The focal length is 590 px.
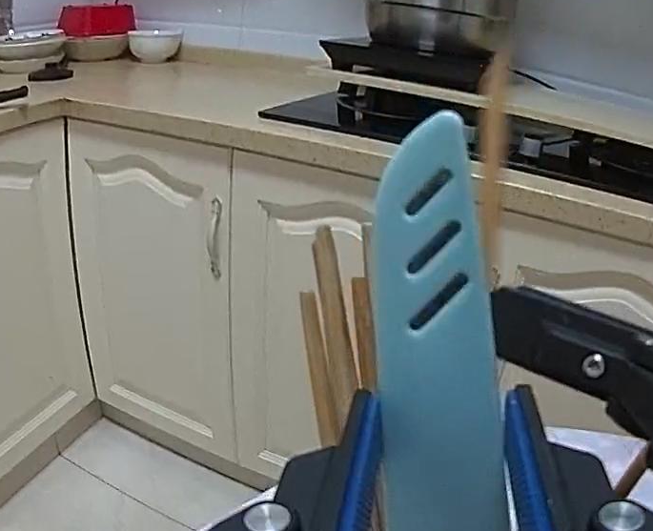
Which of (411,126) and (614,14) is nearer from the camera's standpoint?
(411,126)

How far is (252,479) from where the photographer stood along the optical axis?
1.202 m

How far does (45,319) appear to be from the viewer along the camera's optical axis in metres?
1.130

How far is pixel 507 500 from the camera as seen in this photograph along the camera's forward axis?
106 mm

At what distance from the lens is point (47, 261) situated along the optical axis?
3.604 ft

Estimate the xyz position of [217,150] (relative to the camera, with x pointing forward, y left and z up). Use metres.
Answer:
(0.910, 0.176, 0.180)

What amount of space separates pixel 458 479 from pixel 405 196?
5.9 cm

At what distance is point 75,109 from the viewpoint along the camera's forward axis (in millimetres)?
1017

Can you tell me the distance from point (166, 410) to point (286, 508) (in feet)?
4.064

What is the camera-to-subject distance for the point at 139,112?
950mm

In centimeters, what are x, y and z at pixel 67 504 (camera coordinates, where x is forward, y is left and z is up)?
(111.9, 58.6, -50.8)

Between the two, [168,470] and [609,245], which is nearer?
[609,245]

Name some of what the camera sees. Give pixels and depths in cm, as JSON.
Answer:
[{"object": "blue sheathed knife", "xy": [438, 346], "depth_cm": 11.7}]

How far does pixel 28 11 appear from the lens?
4.656 ft

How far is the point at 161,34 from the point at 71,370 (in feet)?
2.884

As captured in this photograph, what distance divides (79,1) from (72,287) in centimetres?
95.3

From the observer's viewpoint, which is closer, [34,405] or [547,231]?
[547,231]

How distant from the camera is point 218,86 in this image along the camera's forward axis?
117.8 cm
